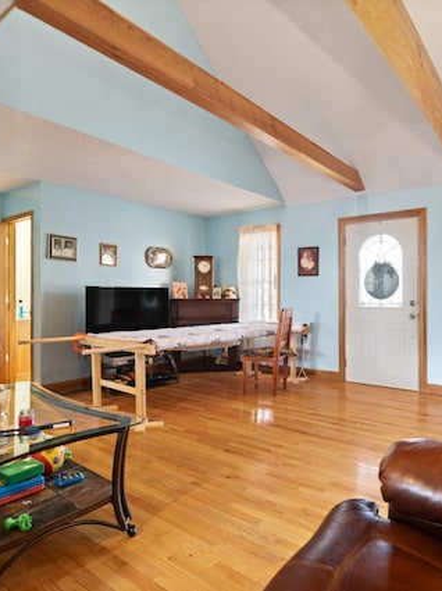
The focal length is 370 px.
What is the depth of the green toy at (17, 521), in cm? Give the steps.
Opposite edges: (3, 526), (32, 521)
Actual size ≈ 11.8 cm
Size in the image = √((32 - 3)² + (526 - 521)²) = 29 px
Distance from the camera = focal length · actual size / size in the image = 370 · 11.8 / 29 = 150.6 cm
